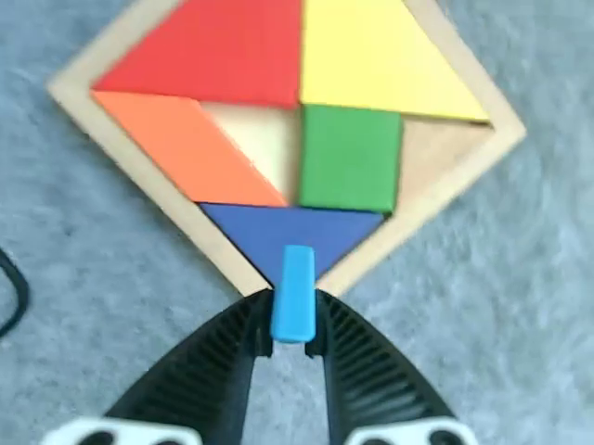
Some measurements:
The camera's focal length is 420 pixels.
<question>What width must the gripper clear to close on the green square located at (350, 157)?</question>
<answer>around 3.5 centimetres</answer>
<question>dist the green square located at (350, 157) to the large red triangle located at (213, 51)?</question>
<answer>around 5.8 centimetres</answer>
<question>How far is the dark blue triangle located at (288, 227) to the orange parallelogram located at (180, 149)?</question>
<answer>around 4.6 centimetres</answer>
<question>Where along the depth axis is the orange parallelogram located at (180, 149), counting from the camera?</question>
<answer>around 14.5 centimetres</answer>
